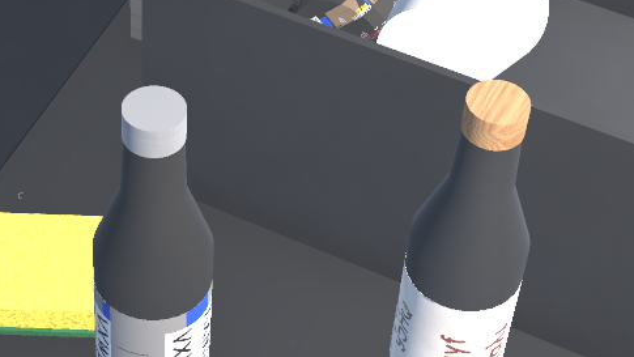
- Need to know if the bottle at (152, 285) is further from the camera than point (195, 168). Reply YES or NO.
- NO
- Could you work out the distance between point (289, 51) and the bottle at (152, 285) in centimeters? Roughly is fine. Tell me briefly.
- Point (289, 51) and the bottle at (152, 285) are 18 cm apart.
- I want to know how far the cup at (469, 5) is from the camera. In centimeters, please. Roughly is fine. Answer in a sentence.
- The distance between the camera and the cup at (469, 5) comes out to 100 cm.
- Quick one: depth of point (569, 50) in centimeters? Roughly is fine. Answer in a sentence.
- Relative to the camera, point (569, 50) sits at a depth of 117 cm.
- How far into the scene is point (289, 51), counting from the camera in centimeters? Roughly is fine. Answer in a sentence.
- The estimated depth of point (289, 51) from the camera is 94 cm.
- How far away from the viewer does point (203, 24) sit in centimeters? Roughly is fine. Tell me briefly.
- The z-distance from the camera to point (203, 24) is 95 cm.
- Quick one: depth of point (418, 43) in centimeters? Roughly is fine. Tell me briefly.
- The scene depth at point (418, 43) is 100 cm.
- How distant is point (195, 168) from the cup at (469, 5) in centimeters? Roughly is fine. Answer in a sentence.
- The direct distance between the cup at (469, 5) and point (195, 168) works out to 19 cm.
